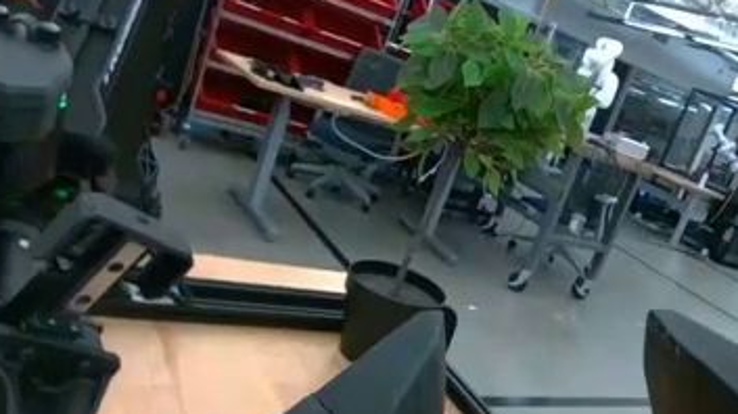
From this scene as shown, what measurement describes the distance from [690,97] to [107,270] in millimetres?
5550

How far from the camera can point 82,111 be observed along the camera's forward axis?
16.51 inches

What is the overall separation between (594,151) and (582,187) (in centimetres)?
35.6

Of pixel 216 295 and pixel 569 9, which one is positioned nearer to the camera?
pixel 216 295

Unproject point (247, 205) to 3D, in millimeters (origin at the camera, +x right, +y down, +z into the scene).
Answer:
(-620, -4, 3727)

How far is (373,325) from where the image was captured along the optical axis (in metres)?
0.751

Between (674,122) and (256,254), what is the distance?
3.603 meters

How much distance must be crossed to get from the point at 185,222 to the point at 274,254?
16.89 inches

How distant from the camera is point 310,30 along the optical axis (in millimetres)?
4359

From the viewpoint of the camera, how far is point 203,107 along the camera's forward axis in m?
4.223

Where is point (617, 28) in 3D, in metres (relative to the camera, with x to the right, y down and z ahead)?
(2.088, -1.508, 5.480)

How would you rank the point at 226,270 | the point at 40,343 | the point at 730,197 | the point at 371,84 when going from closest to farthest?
the point at 40,343
the point at 226,270
the point at 371,84
the point at 730,197

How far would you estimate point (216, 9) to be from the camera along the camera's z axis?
13.627ft

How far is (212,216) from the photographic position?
347.2 cm

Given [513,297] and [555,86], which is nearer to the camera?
[555,86]

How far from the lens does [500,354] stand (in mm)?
2938

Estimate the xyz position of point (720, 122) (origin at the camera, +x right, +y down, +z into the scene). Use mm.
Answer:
(2841, -694, 5146)

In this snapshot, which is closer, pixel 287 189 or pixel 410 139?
pixel 410 139

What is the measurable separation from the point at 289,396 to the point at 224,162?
387.9 centimetres

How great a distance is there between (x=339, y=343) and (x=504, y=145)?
1.014 feet

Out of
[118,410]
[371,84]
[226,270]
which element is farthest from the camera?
[371,84]

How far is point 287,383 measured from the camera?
0.695 meters

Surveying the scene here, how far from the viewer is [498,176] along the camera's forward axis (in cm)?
69.0
